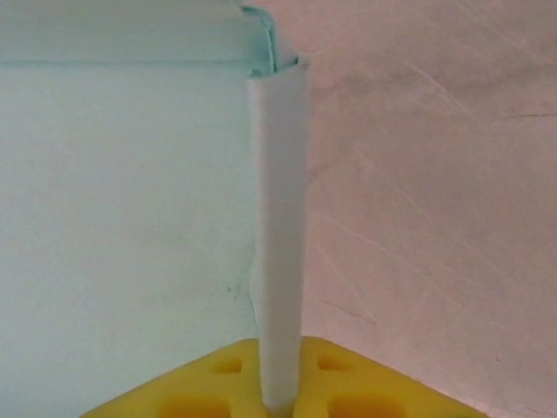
**Question:** What's the depth of the spot at pixel (303, 37) in this frame?
**Answer:** About 18.4 centimetres

**Question:** What's the depth of the spot at pixel (543, 338) in this frame?
**Answer:** About 15.7 centimetres

**Question:** What's the depth of the spot at pixel (489, 289) in this frame?
**Answer:** About 16.3 centimetres

**Question:** What's the depth of the spot at pixel (333, 34) in this frame?
**Answer:** About 17.7 centimetres

**Question:** What's the depth of the spot at pixel (532, 276) in this frame?
**Answer:** About 15.6 centimetres

